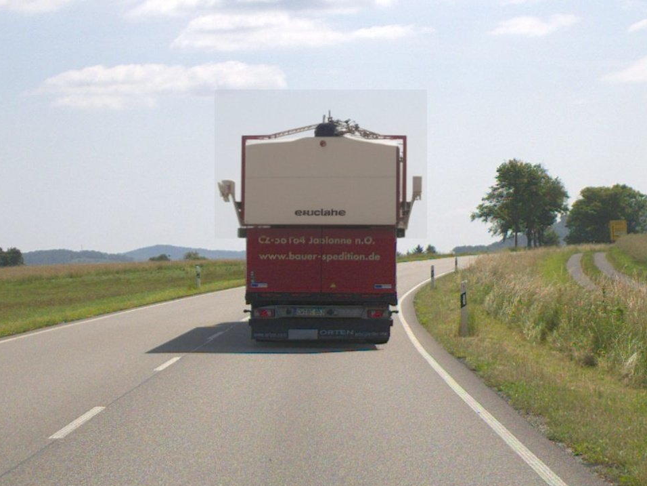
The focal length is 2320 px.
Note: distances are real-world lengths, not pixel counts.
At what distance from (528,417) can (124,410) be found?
395 centimetres

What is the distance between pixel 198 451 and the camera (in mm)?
18037

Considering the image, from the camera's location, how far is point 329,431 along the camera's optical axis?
20.1 meters

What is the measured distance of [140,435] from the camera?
19664 mm

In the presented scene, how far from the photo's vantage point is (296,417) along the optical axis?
21.9 metres

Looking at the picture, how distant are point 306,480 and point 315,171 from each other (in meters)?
22.6

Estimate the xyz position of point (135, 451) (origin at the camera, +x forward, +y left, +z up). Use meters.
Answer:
(18.07, 1.47, -1.61)

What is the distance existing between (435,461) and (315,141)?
21.1m

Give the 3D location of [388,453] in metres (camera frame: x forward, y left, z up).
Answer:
(18.04, -0.51, -1.63)

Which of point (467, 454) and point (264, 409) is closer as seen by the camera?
point (467, 454)

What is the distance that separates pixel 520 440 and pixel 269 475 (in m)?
3.78

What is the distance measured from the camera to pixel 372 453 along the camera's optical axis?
18041 mm

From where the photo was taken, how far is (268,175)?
3840 cm

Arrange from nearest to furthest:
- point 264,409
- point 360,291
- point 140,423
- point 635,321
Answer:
point 140,423, point 264,409, point 635,321, point 360,291

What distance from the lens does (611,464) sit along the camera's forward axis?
17.3 meters

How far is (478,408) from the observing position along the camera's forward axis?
77.6 feet

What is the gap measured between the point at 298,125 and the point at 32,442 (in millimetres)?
19762

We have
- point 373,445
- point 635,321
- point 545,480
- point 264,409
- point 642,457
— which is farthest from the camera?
point 635,321

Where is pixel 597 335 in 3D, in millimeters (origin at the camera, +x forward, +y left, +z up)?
(36327, -4297, -1447)

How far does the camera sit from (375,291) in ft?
125

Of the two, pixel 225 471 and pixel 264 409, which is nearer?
pixel 225 471

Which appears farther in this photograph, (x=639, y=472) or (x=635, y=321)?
(x=635, y=321)

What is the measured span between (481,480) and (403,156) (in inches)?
887
